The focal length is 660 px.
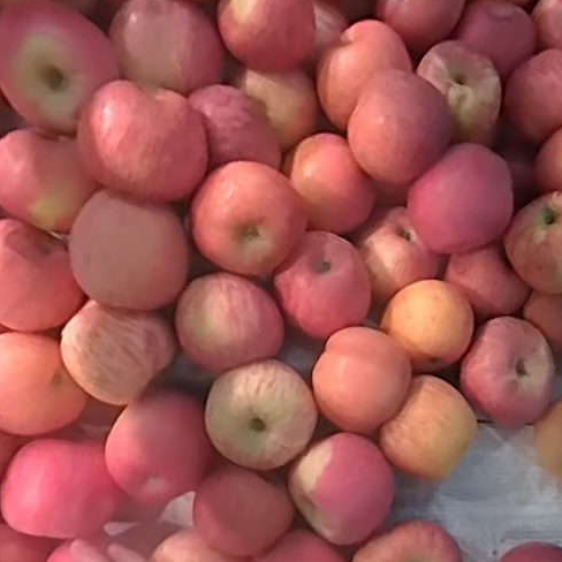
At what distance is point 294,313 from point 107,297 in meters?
0.128

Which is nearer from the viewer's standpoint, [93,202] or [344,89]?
[93,202]

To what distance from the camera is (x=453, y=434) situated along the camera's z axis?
464mm

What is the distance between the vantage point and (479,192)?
1.556ft

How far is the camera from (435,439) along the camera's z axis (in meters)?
0.461

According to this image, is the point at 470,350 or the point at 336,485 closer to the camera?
the point at 336,485

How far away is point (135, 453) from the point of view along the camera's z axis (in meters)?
0.484

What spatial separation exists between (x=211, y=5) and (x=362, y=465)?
1.140 feet

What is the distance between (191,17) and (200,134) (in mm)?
93

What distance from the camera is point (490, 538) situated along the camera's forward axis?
49.2 centimetres

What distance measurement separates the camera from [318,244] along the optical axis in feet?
1.651

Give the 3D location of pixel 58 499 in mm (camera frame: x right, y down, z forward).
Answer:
(-157, 158, 485)

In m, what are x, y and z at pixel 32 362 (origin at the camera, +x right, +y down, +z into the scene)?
(-0.171, 0.061, 0.496)

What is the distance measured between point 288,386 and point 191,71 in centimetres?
23.6

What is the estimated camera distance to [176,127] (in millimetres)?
462

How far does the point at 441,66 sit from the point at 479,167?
0.307 ft

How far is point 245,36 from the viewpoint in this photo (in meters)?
0.519

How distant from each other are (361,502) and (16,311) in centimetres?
26.8

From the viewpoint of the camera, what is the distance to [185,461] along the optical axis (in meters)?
0.493

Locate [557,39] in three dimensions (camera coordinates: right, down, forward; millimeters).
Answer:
(241, -205, 587)
